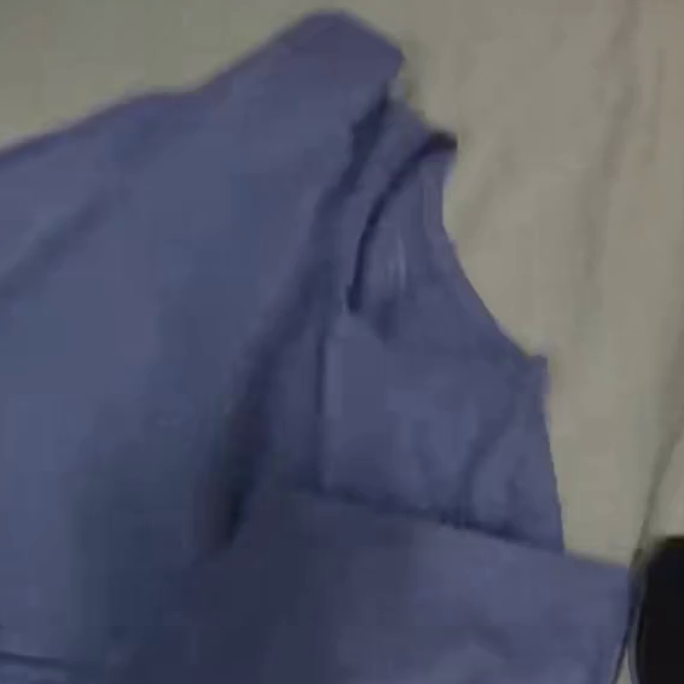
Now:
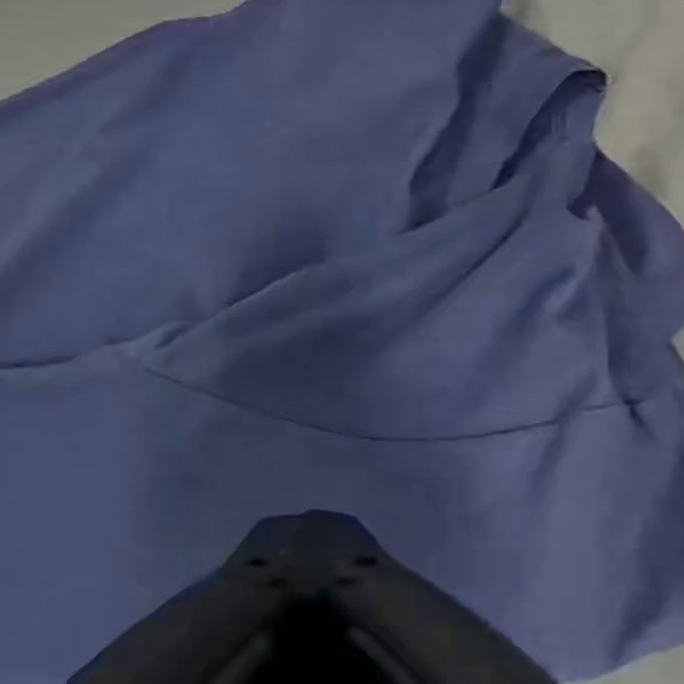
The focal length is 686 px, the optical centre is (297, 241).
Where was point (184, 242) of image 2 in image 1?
[154, 249]
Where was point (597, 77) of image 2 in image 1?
[450, 142]
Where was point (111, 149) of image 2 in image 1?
[97, 185]
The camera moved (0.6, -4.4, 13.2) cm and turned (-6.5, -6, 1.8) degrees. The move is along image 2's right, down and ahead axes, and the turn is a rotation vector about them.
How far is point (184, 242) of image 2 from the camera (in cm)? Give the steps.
Same point in image 1: (154, 249)
Lens distortion: small
Without the rotation = (154, 249) rotated by (6.5, 6, -1.8) degrees = (226, 175)
Parallax in y = 175 - 242 = -67 px
Pixels from centre = 175 - 241 = -66 px
Depth = (focal length × move down - pixels from centre × move ahead) / parallax = (686 × (-4.4) - (-66) × 13.2) / (-67) = (-3018.4 - (-871.2)) / (-67) = -2147.2 / (-67) = 32.0 cm
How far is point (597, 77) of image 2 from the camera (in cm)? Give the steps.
Same point in image 1: (450, 142)
Lens distortion: too large to triangulate
Depth ≈ 29.6 cm
